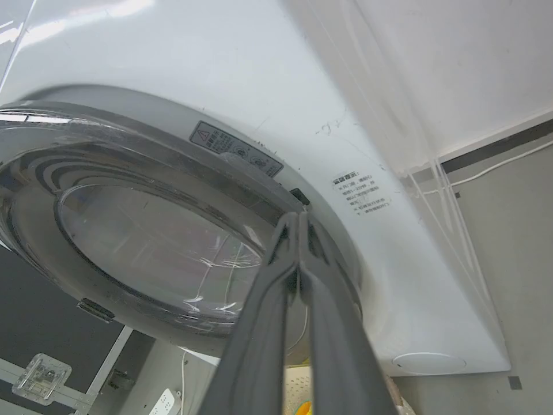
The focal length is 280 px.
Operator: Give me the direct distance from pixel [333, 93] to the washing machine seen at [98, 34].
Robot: 16.4 centimeters
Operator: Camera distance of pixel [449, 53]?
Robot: 58.9 centimeters
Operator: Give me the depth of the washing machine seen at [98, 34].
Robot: 19.1 centimeters
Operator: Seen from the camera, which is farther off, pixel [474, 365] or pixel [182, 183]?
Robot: pixel [474, 365]
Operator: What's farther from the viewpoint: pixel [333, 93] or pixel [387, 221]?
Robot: pixel [387, 221]
